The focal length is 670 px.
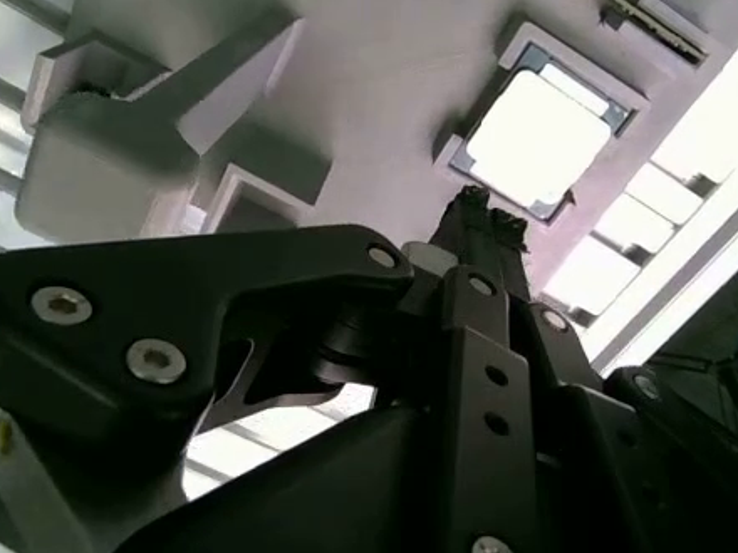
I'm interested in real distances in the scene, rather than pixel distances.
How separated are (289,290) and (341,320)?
0.015m

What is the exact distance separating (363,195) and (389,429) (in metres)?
0.203

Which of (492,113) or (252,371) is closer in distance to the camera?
(252,371)

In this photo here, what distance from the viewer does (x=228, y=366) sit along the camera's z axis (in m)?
0.101

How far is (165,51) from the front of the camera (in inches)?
10.24

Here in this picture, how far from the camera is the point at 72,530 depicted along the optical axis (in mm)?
68

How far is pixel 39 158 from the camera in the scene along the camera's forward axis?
0.433 feet

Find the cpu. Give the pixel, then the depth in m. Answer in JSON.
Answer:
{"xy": [537, 138], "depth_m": 0.244}

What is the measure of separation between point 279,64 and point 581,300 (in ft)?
0.551

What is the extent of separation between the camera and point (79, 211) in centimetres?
13.6

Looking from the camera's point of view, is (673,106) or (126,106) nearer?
(126,106)

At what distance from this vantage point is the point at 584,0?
23.1cm

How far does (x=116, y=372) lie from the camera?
72 mm

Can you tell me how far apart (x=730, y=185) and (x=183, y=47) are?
0.226 metres

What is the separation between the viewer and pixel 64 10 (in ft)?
0.863

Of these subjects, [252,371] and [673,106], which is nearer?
[252,371]

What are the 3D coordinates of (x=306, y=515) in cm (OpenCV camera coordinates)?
(-0.6, 2.4, 6.8)

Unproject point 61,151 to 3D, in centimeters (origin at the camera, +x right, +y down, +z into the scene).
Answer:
(-5.8, -2.3, 13.0)
